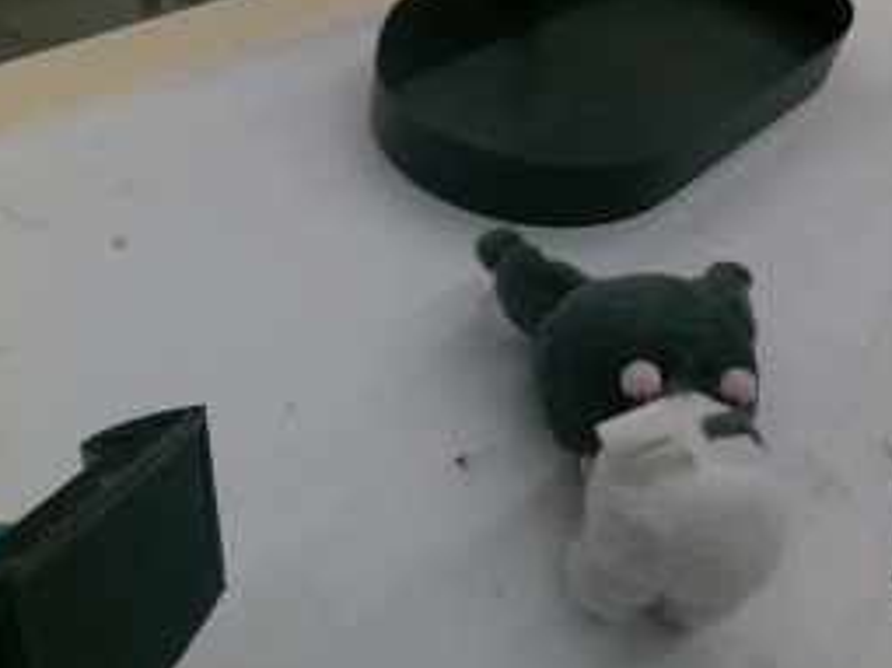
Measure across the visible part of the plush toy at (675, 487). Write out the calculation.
True size ≈ 9.5 cm
Edges: (618, 279), (712, 619)
Apparent size = √((712 − 618)² + (619 − 279)²) = 353 px
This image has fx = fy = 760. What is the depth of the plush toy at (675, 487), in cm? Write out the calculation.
Distance = focal length × true size ÷ apparent size = 760 × 9.5 ÷ 353 = 20.5 cm
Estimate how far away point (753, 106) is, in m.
0.345
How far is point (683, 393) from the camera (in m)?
0.193
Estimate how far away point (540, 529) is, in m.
0.220
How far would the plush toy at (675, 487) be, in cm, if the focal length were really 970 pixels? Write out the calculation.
Distance = focal length × true size ÷ apparent size = 970 × 9.5 ÷ 353 = 26.1 cm
